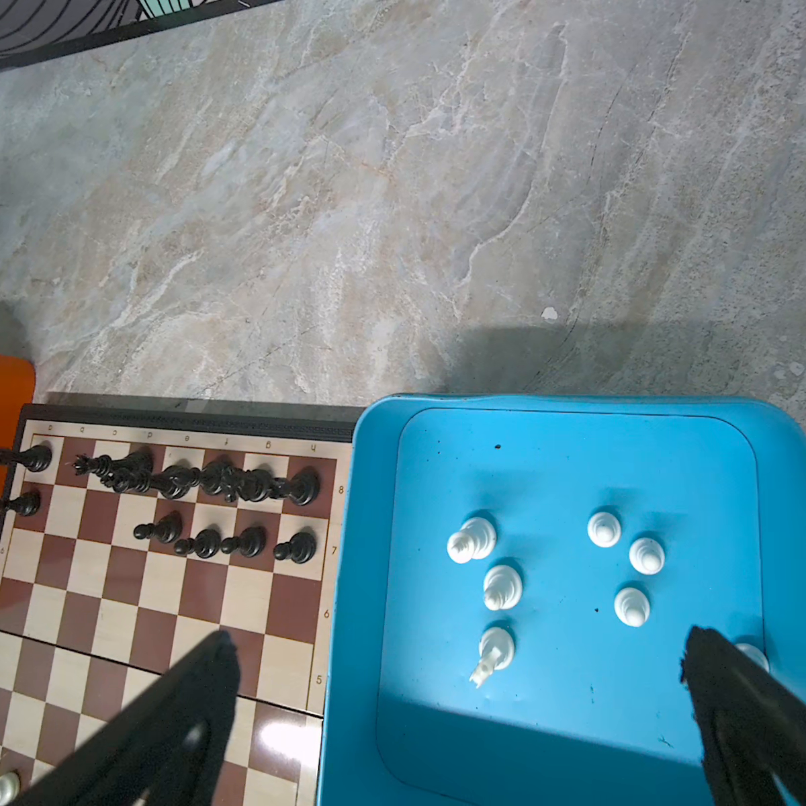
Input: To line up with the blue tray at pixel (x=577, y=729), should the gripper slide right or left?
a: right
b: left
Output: a
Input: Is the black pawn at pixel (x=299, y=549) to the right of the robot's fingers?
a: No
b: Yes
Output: a
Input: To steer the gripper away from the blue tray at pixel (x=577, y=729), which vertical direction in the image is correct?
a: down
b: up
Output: b
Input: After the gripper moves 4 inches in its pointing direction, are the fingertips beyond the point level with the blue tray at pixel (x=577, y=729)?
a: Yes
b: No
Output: a
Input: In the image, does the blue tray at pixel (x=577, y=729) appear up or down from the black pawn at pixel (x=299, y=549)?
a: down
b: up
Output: a
